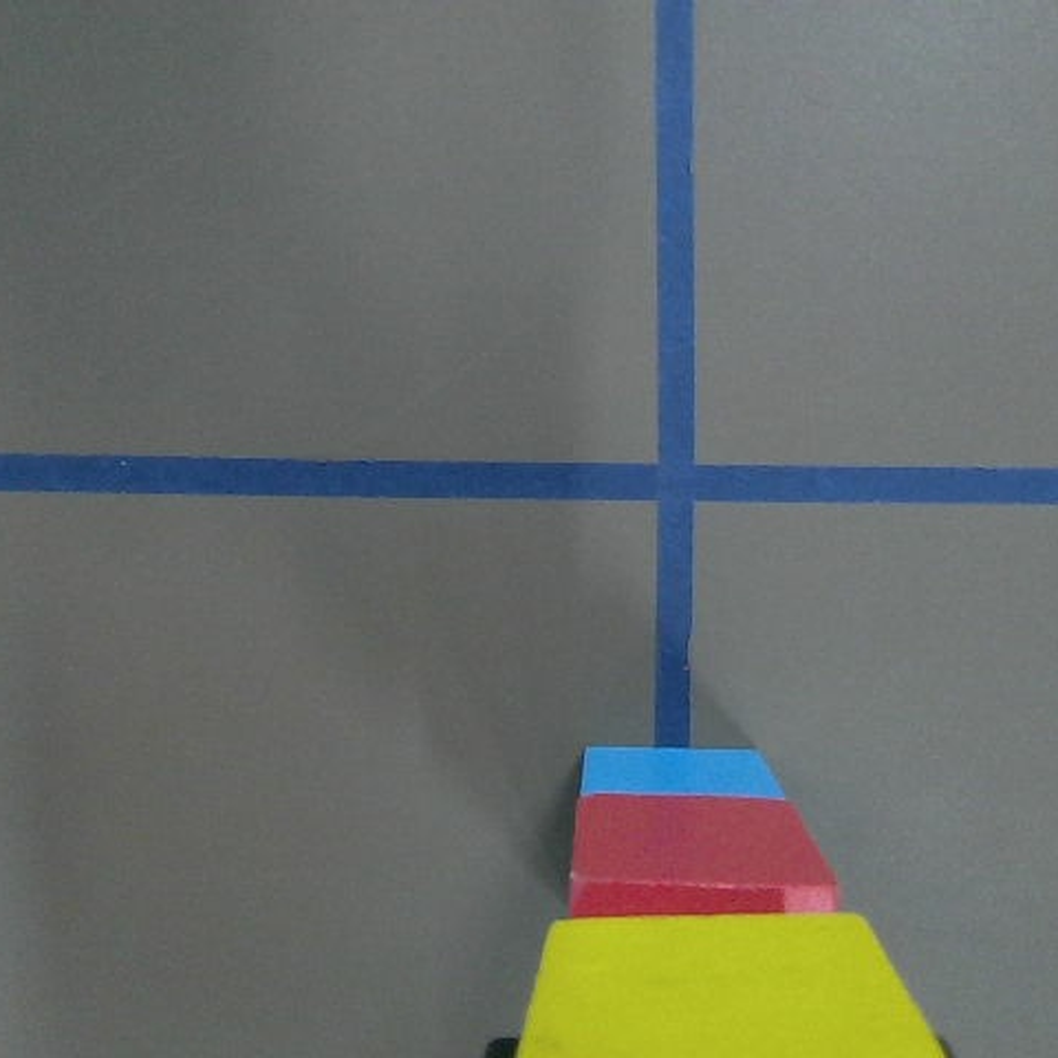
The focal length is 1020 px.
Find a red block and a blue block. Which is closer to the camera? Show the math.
Red block: pixel (671, 854), depth ~ 20.5 cm
Blue block: pixel (616, 770), depth ~ 26.2 cm
Depths: 20.5 < 26.2
Answer: red block
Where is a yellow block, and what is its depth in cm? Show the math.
Pixel: (691, 986)
Endpoints: (536, 985), (902, 985)
Apparent size = 902 - 536 = 366 px
Actual size ~ 5.3 cm
Distance from the camera = focal length * actual size / apparent size = 1020 * 5.3 / 366 = 14.8 cm
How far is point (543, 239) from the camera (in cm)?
27.3
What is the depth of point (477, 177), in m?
0.27
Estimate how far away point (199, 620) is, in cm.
27.7
